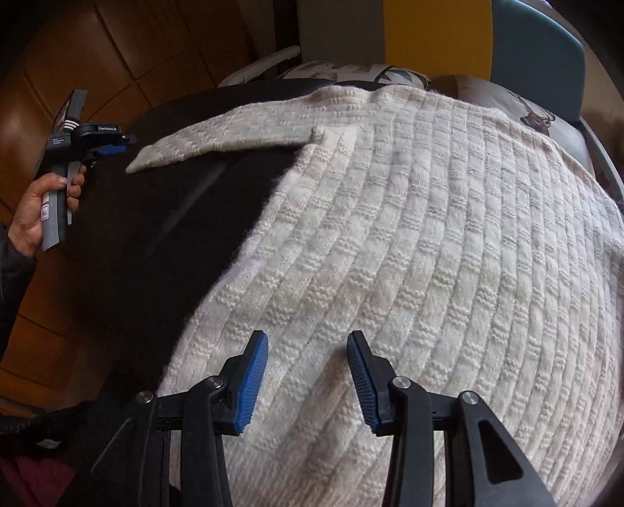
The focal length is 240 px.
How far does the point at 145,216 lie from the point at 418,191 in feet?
1.017

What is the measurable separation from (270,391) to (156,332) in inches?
4.78

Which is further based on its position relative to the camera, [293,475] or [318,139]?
[318,139]

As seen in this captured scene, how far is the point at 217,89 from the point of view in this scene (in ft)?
1.606

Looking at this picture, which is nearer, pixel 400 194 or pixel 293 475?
pixel 293 475

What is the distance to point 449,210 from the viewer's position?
15.2 cm

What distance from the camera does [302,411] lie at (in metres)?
0.106

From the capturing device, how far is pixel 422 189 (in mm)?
162

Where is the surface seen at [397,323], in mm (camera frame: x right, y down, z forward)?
(48, 27, 119)

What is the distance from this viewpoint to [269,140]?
0.783 feet

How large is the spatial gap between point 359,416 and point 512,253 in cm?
14.7

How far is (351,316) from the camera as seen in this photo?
4.99 inches

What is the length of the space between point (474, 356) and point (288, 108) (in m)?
0.334

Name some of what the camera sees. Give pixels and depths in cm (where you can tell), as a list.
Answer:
- deer-print cushion [530, 113]
- cream knitted sweater [429, 242]: 13.7 cm

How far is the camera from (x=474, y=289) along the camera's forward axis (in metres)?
0.121

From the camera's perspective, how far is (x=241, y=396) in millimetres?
70

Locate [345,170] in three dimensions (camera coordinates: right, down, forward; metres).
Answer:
(0.034, -0.087, 0.191)

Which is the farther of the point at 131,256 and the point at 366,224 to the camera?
the point at 131,256
